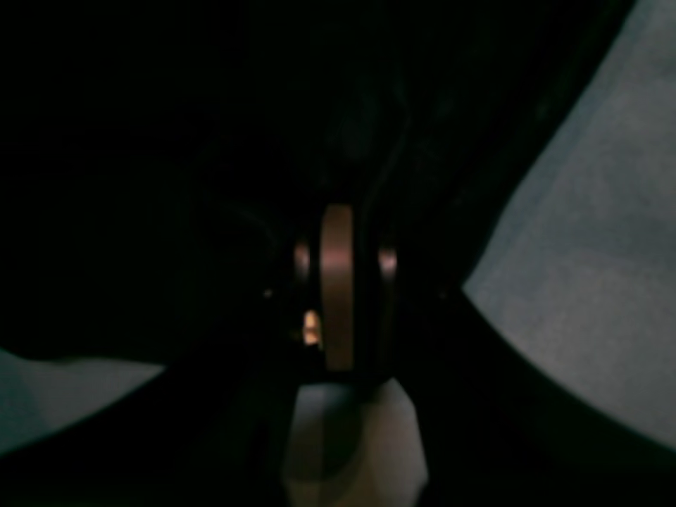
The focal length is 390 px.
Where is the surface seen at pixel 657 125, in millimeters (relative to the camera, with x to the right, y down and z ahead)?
(80, -32, 92)

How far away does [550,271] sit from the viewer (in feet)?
0.343

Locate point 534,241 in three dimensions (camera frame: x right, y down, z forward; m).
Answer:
(0.055, -0.003, 0.105)

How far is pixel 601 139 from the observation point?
0.097 metres

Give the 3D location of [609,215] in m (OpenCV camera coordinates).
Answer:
(0.072, -0.010, 0.098)

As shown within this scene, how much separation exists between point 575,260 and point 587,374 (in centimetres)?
3.2

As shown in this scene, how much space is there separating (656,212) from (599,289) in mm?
24

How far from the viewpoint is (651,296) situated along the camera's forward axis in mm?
97

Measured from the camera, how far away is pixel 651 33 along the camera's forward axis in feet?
0.297

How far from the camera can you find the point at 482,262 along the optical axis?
0.340 ft

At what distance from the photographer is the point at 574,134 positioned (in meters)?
0.097

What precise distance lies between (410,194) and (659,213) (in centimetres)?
6.3

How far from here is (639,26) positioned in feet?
0.300

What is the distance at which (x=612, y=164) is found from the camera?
0.097 m

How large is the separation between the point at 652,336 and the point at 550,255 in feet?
0.110

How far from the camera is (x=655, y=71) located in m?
0.091
